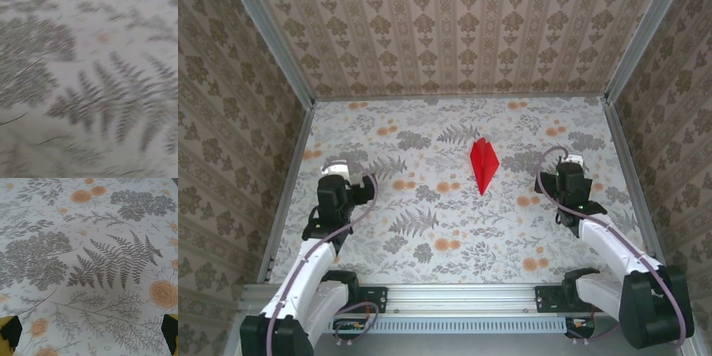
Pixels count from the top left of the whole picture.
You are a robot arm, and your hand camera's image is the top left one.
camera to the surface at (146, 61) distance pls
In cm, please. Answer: 30.5 cm.
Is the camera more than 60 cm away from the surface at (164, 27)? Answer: No.
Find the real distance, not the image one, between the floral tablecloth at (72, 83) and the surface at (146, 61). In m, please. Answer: 0.074 m.
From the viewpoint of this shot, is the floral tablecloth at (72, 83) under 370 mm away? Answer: Yes.
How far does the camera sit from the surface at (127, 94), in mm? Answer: 284 mm.
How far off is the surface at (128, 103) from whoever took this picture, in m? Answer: 0.279 m.
